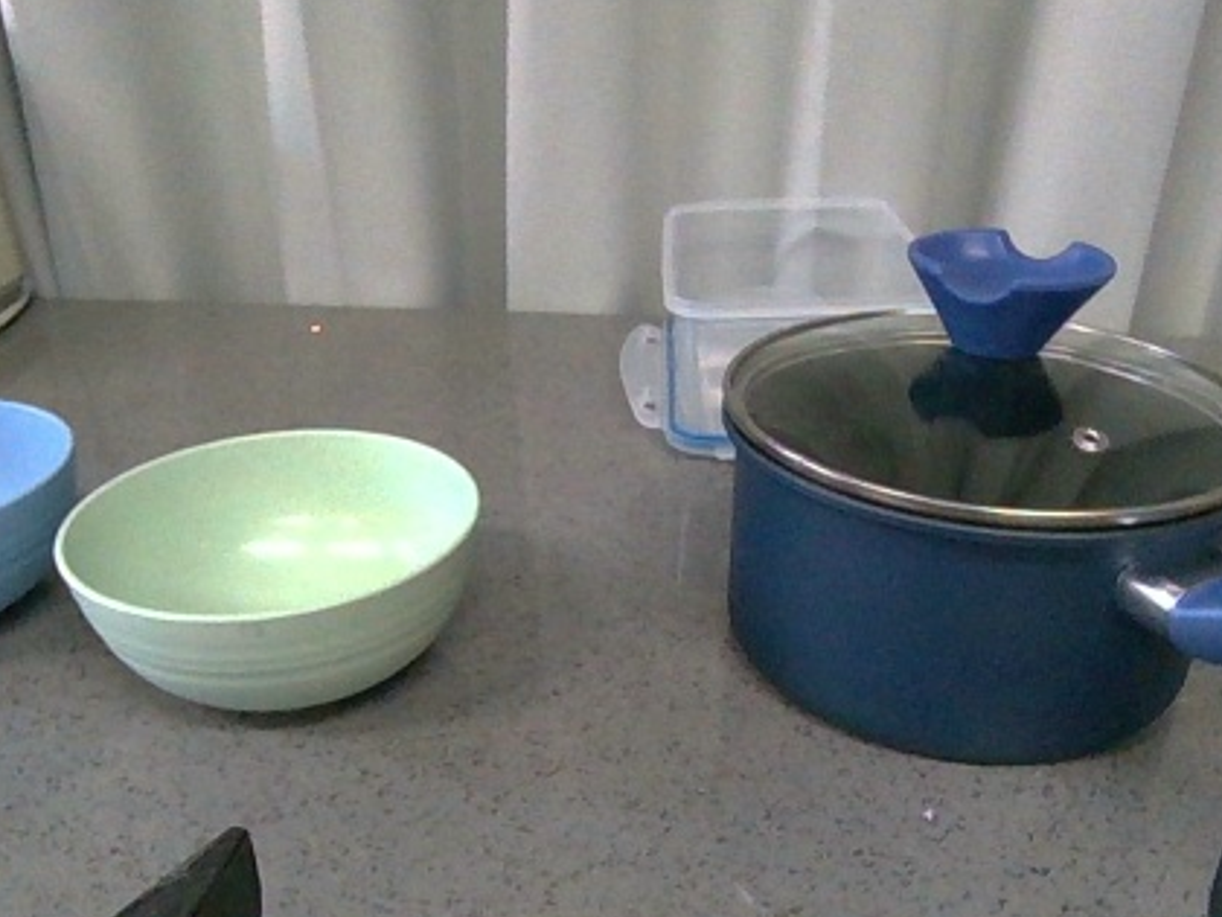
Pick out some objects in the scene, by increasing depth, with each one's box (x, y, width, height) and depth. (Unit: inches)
- light green bowl: [55, 431, 425, 279], 17.0 in
- clear plastic container: [658, 198, 270, 259], 28.2 in

